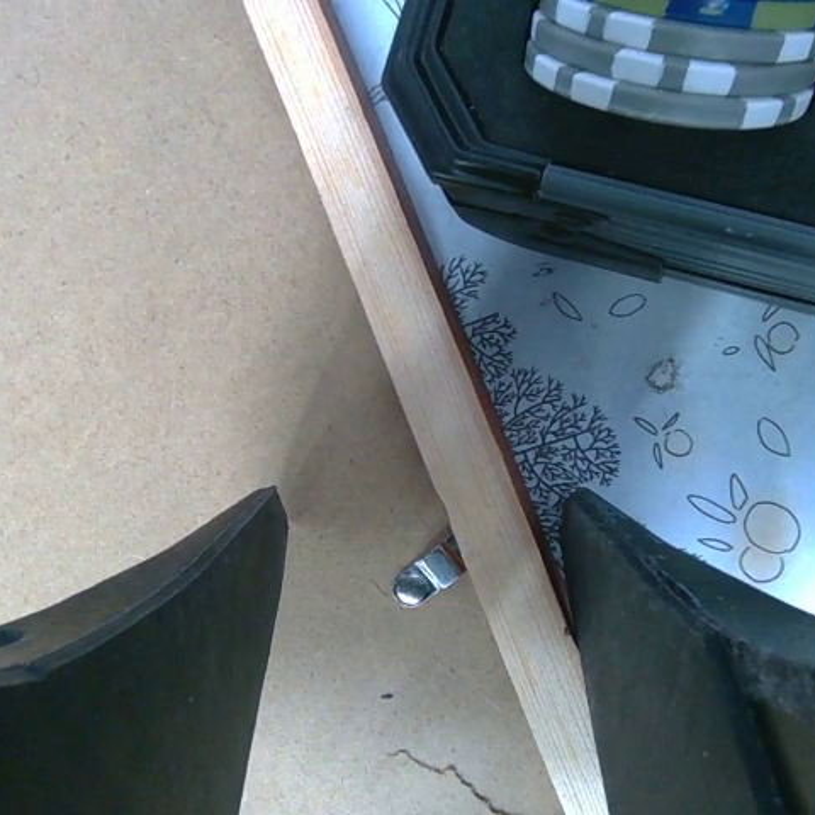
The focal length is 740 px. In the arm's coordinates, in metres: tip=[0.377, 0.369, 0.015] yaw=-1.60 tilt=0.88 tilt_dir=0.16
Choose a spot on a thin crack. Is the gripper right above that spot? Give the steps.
Thin crack: at (440, 771)
Going straight down, the gripper lands at: (422, 505)
Gap right in the picture: about 0.003 m
Gap up in the picture: about -0.057 m
Picture right, in the arm's axes = (cos(yaw), sin(yaw)) = (cos(-1.60), sin(-1.60)) = (-0.029, -1.000)
Picture up, in the arm's axes = (-sin(yaw), cos(yaw)) = (1.000, -0.029)
Move = gap right * picture right + gap up * picture up = 0.003 * (-0.029, -1.000) + (-0.057) * (1.000, -0.029) = (-0.057, -0.001) m
Target = tip + move = (0.377, 0.369) + (-0.057, -0.001) = (0.320, 0.368) m
Distance to move = sqrt((-0.057)^2 + (-0.001)^2) = 0.057 m
Lined up (within 0.02 m)? 0.057 >= 0.02, so no
